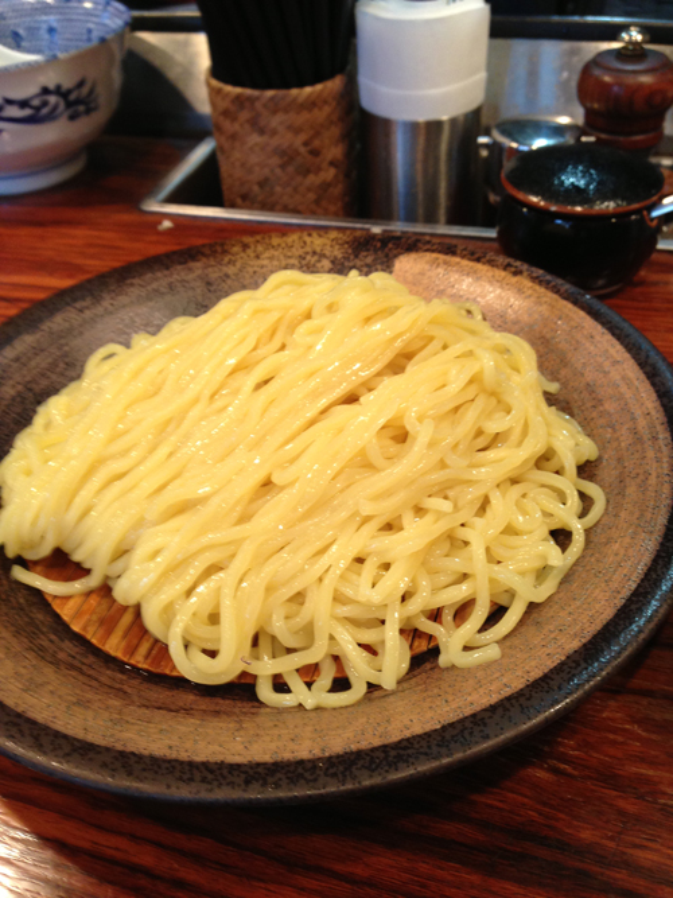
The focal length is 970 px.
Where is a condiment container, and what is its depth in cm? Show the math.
Pixel: (522, 142)
Edge pixels: (486, 163), (567, 117)
Apparent size = √((567 − 486)² + (163 − 117)²) = 93 px
Actual size ≈ 5.2 cm
Depth = focal length × actual size ÷ apparent size = 970 × 5.2 ÷ 93 = 54.2 cm
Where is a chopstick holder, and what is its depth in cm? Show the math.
Pixel: (287, 147)
Edge pixels: (213, 120), (356, 171)
Apparent size = √((356 − 213)² + (171 − 120)²) = 152 px
Actual size ≈ 8.5 cm
Depth = focal length × actual size ÷ apparent size = 970 × 8.5 ÷ 152 = 54.2 cm
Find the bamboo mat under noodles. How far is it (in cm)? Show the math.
Pixel: (132, 632)
Edge pixels: (47, 599), (435, 644)
Apparent size = √((435 − 47)² + (644 − 599)²) = 391 px
Actual size ≈ 14.0 cm
Depth = focal length × actual size ÷ apparent size = 970 × 14.0 ÷ 391 = 34.7 cm
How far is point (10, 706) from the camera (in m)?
0.30
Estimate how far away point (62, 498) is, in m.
0.36
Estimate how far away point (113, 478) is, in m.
0.36
